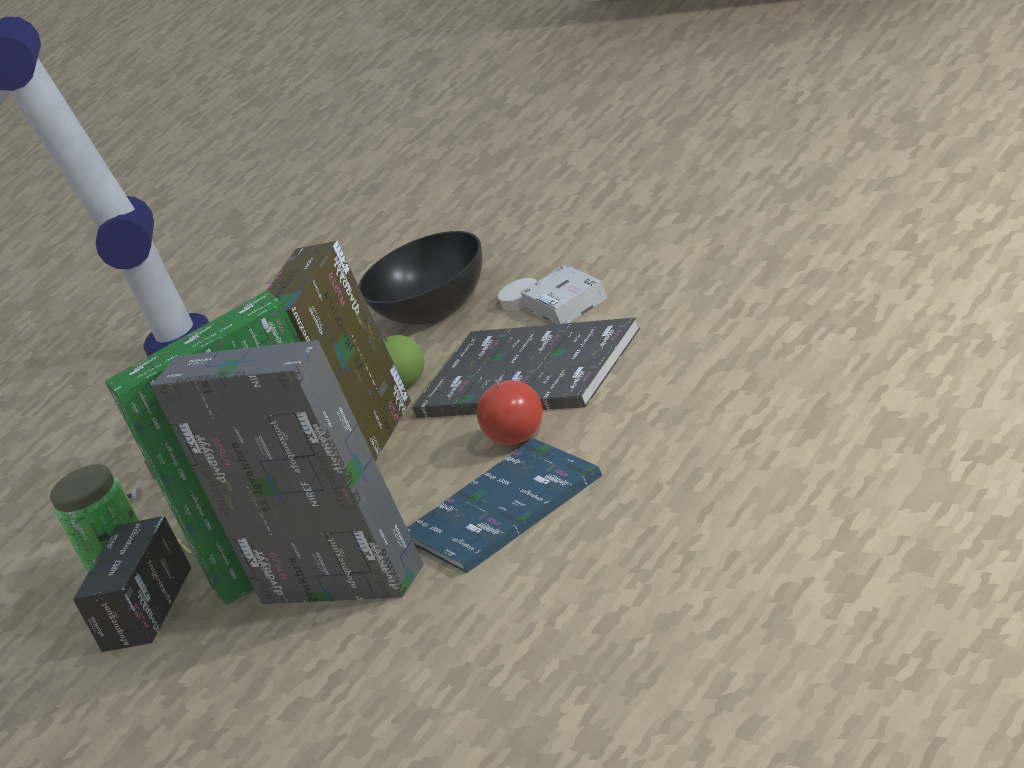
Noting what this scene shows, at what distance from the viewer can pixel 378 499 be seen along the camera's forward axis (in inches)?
107.88

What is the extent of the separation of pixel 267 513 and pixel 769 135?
0.97 m

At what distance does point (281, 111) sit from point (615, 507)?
154.4 centimetres

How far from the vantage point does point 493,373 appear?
10.109 ft

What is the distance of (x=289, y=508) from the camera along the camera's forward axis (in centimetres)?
275.2

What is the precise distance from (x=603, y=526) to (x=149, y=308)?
3.032 ft

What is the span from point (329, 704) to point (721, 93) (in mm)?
1249

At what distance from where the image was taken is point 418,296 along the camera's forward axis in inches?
126.89

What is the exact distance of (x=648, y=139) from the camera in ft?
11.55

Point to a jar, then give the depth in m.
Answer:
(90, 509), 2.975 m

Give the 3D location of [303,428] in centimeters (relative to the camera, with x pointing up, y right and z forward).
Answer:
(-4.5, -21.0, 267.5)

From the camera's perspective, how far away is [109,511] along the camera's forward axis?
9.791 ft

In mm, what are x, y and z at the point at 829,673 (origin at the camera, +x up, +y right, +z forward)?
(-259, 285, 2382)

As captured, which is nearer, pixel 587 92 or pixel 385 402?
pixel 385 402

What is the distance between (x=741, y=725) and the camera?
7.758ft

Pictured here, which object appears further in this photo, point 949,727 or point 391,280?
point 391,280

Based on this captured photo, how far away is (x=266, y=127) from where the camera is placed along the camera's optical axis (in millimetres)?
4089

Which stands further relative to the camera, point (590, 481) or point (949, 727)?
point (590, 481)
